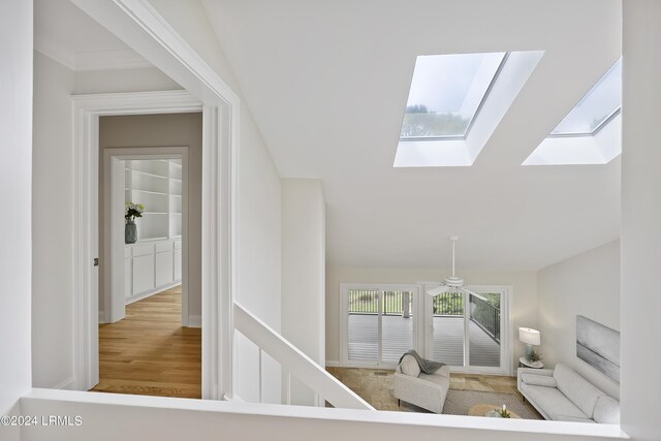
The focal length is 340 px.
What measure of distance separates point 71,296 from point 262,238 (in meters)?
1.12

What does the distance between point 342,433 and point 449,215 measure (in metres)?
2.99

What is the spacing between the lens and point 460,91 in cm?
231

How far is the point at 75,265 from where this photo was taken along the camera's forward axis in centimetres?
194

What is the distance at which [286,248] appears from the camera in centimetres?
287

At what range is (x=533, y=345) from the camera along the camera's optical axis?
5.77m

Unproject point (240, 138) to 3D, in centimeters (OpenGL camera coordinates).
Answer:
(-48, 43, -180)

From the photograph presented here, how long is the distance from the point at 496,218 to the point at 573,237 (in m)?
1.41

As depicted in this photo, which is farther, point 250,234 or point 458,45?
point 250,234

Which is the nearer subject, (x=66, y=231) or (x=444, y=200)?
(x=66, y=231)

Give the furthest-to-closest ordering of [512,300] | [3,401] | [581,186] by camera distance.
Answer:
[512,300] > [581,186] > [3,401]

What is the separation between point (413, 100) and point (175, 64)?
66.8 inches

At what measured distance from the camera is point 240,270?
1759 mm

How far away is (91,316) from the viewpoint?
2.00 meters

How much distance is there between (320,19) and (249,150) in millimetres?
811

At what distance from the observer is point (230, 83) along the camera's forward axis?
177 cm

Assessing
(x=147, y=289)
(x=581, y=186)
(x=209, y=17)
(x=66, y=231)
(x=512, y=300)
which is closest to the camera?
(x=209, y=17)

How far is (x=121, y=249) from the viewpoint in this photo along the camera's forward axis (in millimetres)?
3348

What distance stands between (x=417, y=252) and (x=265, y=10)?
3961 mm

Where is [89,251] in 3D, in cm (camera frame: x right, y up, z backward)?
(-141, -18, -198)

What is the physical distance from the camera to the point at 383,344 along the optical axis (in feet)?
20.3

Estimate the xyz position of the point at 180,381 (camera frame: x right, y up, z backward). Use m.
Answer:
(-0.92, -0.99, -2.08)
